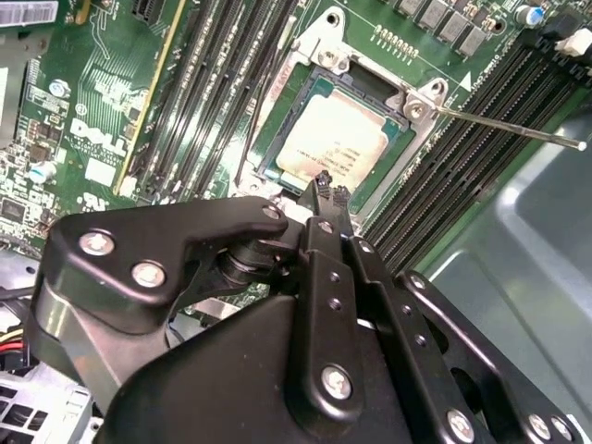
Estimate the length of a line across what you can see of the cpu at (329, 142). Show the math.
Actual span ≈ 4.2 cm
Edges: (296, 122), (371, 168)
Span in pixels = √((371 − 296)² + (168 − 122)²) = 88 px
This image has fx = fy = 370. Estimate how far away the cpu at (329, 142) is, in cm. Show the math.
Depth = focal length × actual span / span in pixels = 370 × 4.2 / 88 = 17.7 cm
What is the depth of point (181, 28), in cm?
13.0
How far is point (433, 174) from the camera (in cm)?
18.6
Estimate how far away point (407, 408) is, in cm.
7.3
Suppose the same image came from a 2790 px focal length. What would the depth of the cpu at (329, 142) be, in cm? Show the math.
Depth = focal length × actual span / span in pixels = 2790 × 4.2 / 88 = 133.2 cm
